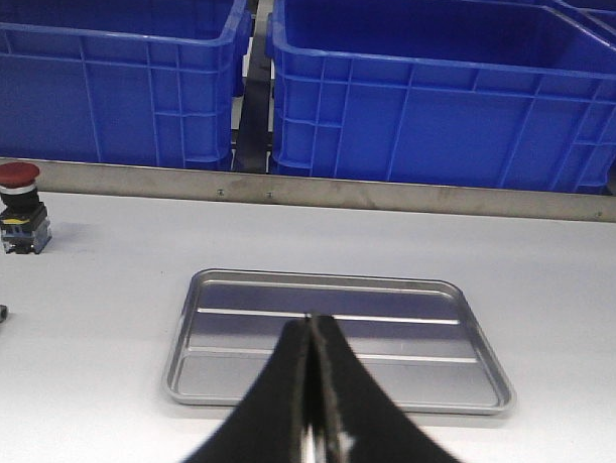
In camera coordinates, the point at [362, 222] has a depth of 570 millimeters.
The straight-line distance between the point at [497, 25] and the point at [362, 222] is 451 millimeters.
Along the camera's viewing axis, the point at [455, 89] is 524 millimeters out.
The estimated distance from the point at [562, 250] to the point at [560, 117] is 146 millimeters.
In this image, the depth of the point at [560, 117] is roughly 551 millimeters.
